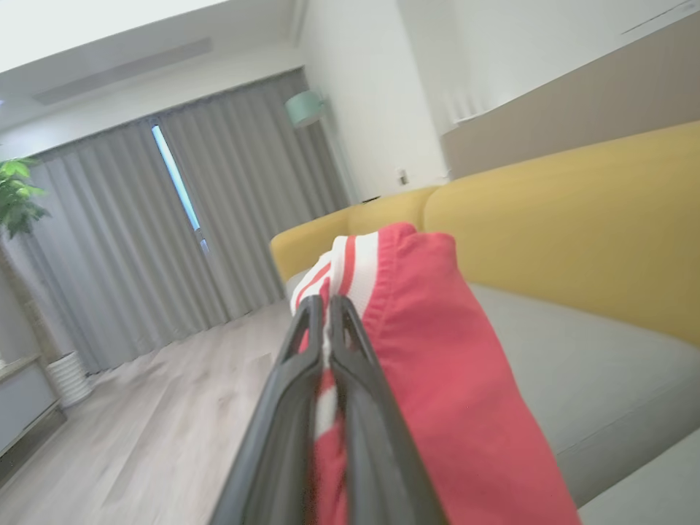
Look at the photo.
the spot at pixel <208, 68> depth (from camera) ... 3.2 m
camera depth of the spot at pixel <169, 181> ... 3.2 m
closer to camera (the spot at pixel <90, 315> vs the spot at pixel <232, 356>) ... the spot at pixel <232, 356>
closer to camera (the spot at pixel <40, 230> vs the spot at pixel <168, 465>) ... the spot at pixel <168, 465>
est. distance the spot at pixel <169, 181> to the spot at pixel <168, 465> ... 2.6 m
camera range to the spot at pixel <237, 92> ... 3.3 m
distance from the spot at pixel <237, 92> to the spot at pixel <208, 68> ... 0.3 m
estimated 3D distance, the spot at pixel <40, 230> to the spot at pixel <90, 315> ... 0.9 m
